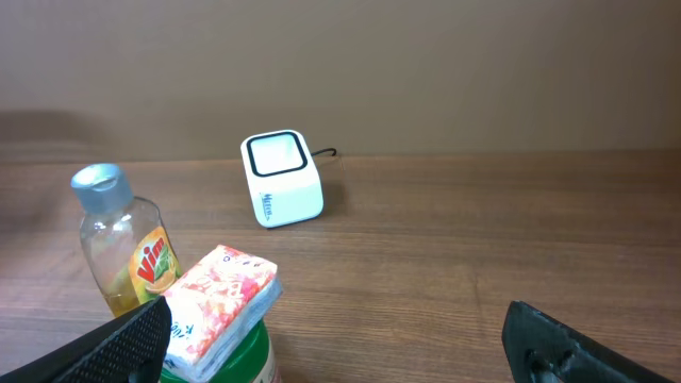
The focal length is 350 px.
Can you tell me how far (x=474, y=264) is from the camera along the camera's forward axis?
1.155 feet

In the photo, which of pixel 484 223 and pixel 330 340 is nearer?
pixel 330 340

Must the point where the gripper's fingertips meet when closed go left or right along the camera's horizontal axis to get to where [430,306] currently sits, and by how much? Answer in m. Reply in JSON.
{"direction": "right", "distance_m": 0.084}

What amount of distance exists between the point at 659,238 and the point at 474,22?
35.1 centimetres

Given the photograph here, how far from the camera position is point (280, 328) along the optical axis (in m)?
0.30

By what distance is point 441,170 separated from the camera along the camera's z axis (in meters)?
0.54

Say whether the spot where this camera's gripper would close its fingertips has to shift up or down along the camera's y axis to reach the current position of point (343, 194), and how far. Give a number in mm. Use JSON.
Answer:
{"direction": "up", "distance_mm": 29}

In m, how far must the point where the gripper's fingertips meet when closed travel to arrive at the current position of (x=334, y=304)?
0.24

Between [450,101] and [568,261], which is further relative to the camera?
[450,101]

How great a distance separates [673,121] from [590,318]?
1.441 feet

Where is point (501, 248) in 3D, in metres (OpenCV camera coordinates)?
(0.177, 0.062, 0.370)

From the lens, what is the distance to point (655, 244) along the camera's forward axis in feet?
1.17

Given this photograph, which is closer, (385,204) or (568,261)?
(568,261)

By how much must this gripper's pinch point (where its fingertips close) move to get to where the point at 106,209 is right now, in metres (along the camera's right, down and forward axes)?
(-0.155, -0.022, 0.136)

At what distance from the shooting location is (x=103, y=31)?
577mm

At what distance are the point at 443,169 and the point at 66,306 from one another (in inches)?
20.03

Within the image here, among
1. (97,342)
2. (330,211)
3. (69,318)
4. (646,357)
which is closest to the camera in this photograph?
(97,342)

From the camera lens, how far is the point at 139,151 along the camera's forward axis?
691 millimetres

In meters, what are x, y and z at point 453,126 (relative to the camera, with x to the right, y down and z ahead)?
(0.194, -0.107, 0.575)

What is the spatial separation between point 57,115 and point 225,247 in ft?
2.23

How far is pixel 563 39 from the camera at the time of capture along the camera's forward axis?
487mm

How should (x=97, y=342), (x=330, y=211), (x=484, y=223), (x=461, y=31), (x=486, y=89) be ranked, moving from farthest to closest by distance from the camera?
1. (x=486, y=89)
2. (x=461, y=31)
3. (x=330, y=211)
4. (x=484, y=223)
5. (x=97, y=342)

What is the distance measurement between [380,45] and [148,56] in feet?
1.30

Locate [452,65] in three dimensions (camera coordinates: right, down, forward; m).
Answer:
(0.177, -0.192, 0.527)

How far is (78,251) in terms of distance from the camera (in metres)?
0.43

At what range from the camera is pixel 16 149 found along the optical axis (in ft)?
2.40

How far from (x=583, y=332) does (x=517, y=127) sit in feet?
1.22
